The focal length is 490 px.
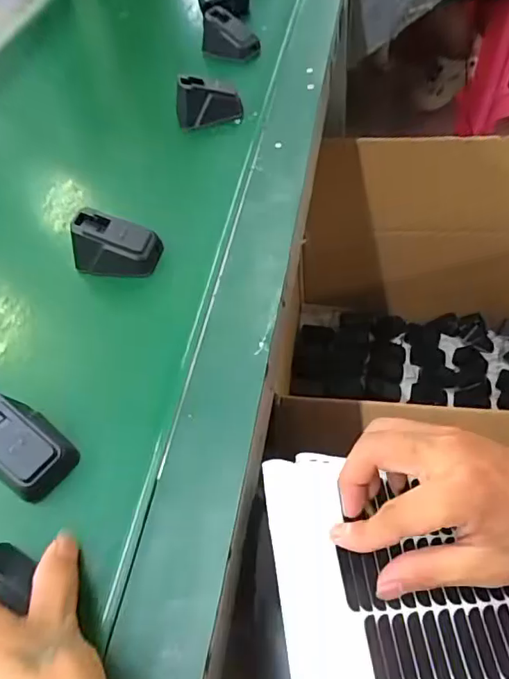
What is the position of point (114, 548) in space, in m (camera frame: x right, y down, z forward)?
(-0.088, 0.131, 0.308)

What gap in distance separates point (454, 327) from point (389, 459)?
797mm

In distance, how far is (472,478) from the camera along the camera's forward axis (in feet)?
0.778

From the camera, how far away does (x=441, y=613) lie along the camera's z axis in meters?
0.269

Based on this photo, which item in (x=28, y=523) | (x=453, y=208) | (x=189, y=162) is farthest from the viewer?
(x=189, y=162)

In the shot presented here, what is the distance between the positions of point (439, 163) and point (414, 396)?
407 millimetres

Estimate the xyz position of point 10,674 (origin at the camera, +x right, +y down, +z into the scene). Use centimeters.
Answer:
(-9.7, 13.2, 19.2)

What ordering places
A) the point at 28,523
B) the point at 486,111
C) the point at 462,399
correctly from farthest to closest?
the point at 486,111 → the point at 462,399 → the point at 28,523

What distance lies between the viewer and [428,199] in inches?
31.46

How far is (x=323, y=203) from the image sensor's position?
0.802m

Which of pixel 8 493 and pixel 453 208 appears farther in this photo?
pixel 453 208

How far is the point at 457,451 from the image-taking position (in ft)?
0.837

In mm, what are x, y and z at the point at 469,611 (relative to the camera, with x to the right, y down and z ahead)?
(121, 154, 270)

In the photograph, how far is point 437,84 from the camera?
1.422 meters

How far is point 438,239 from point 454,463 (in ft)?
2.248

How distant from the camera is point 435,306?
969 millimetres

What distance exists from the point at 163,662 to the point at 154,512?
7.4 cm

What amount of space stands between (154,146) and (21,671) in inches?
40.42

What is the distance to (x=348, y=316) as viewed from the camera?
1037 mm

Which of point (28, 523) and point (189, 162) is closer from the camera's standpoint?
point (28, 523)

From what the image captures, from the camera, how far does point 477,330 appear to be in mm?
947

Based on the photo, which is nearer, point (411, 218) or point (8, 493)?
point (8, 493)

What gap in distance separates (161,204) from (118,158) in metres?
0.139
